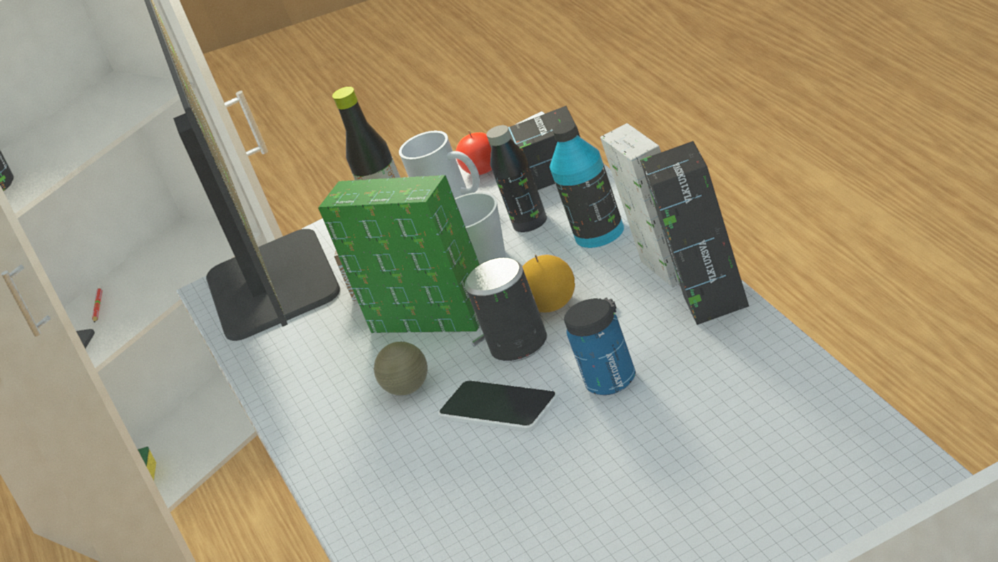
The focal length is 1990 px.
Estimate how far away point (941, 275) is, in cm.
341.1
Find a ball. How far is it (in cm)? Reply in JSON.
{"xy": [400, 368], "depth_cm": 242.3}
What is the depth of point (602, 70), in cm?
445.0
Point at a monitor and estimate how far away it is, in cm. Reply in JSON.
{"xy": [282, 257], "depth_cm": 283.7}
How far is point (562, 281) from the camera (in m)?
2.481
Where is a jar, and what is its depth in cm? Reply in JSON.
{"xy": [599, 346], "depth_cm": 228.9}
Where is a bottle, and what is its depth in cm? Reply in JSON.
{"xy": [584, 189], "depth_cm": 256.6}
